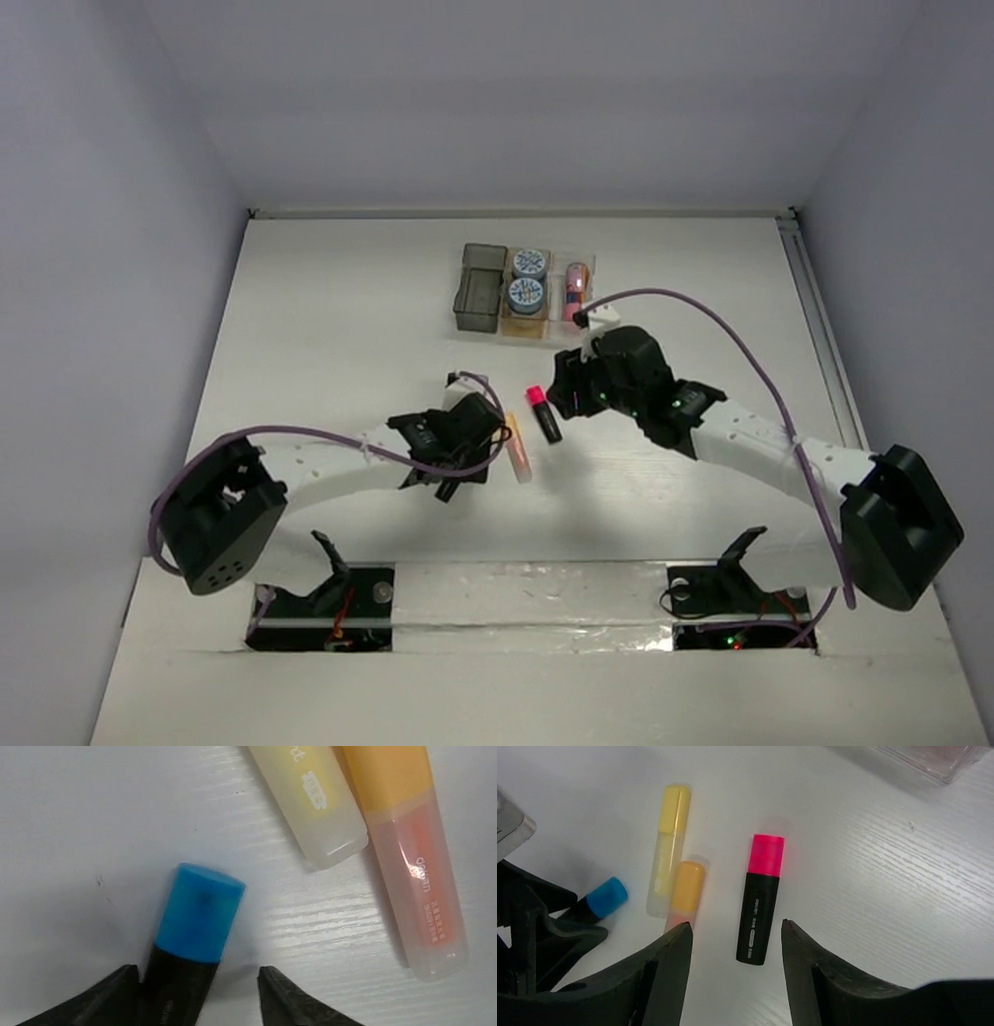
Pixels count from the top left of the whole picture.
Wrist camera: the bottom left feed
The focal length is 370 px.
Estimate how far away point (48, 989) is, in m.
0.16
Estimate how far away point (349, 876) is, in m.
0.15
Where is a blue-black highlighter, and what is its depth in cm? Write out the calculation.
Position in the image: (182, 1002)
Edge pixels: (145, 971), (208, 992)
Apparent span = √((208 − 145)² + (992 − 971)²) = 66 px
Real span ≈ 2.7 cm
Depth = focal length × real span ÷ apparent span = 370 × 2.7 ÷ 66 = 15.1 cm
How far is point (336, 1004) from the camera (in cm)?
16.6
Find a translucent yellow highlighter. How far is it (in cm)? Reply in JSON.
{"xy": [294, 780], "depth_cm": 12.2}
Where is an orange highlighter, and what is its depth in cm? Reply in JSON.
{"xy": [399, 823], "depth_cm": 12.5}
